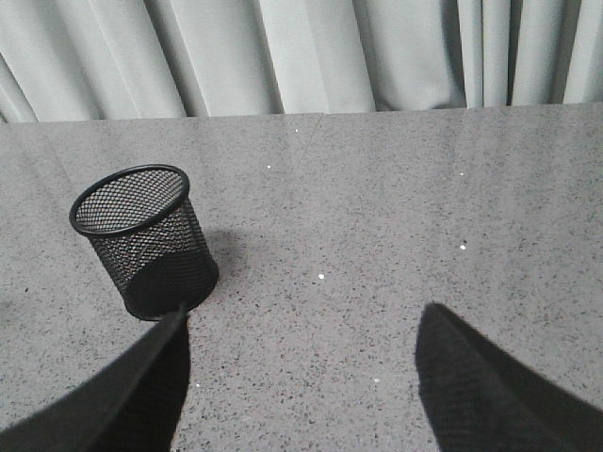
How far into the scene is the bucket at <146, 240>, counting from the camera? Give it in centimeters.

Roughly 33.4 centimeters.

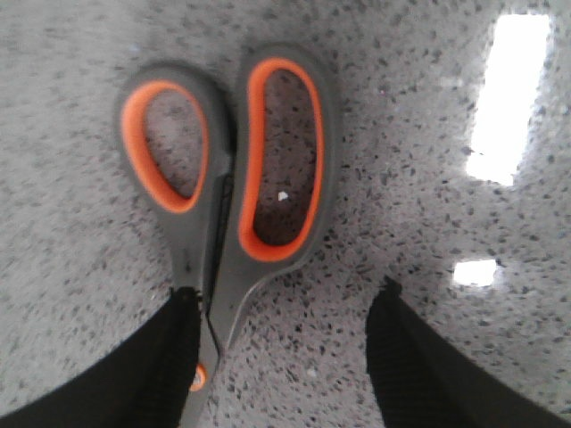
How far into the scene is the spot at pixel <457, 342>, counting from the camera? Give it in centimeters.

Roughly 14.7 centimeters.

